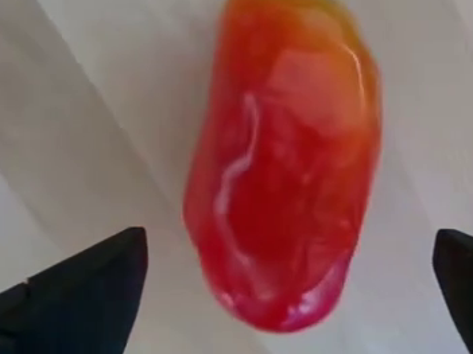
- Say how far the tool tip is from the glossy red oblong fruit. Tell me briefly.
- It's 3.2 cm.
